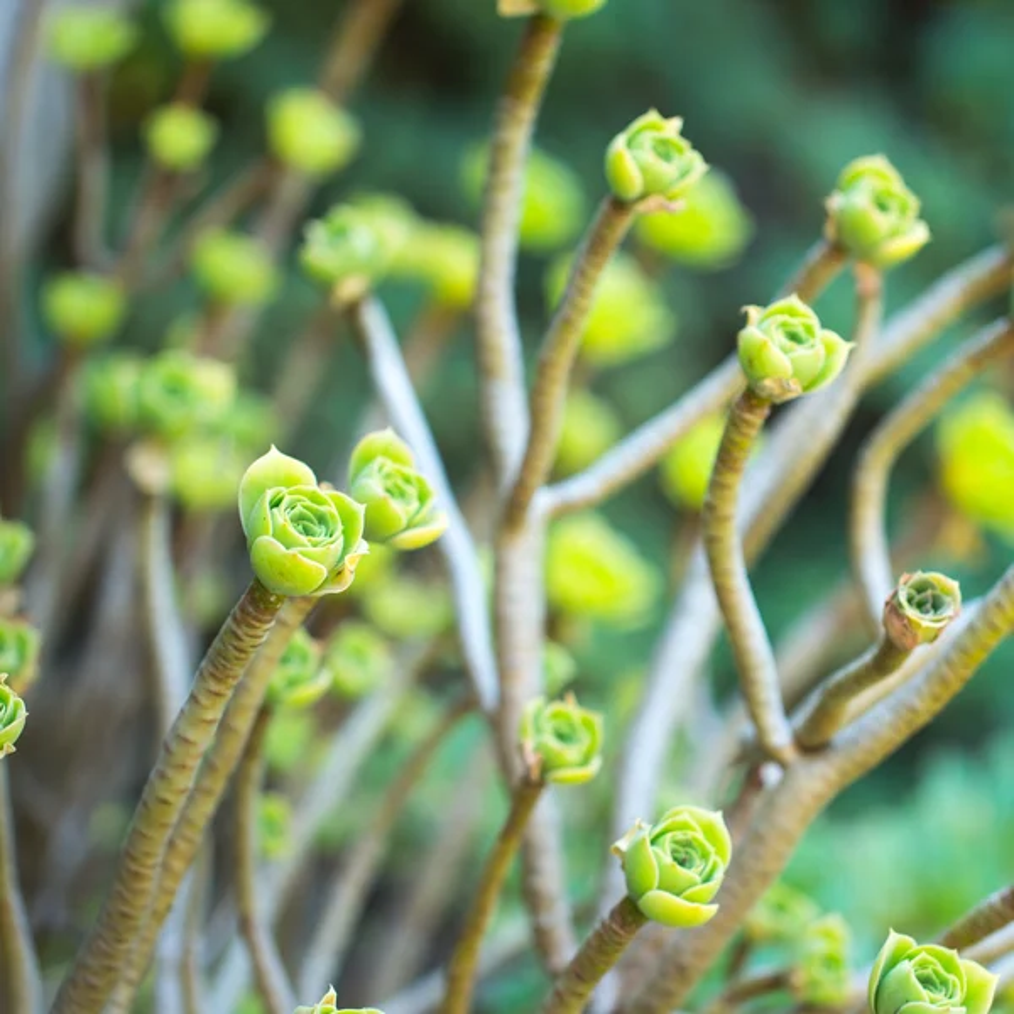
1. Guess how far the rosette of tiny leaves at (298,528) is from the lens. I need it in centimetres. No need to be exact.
about 57 cm
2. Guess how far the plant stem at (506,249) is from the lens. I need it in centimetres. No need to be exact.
about 79 cm
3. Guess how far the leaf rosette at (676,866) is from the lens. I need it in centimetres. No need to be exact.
about 60 cm
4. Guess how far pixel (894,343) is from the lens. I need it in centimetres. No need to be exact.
about 84 cm
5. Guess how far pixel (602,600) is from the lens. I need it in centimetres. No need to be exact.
about 106 cm
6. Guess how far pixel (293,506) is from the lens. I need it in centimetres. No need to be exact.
about 58 cm
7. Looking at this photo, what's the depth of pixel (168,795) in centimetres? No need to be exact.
about 62 cm
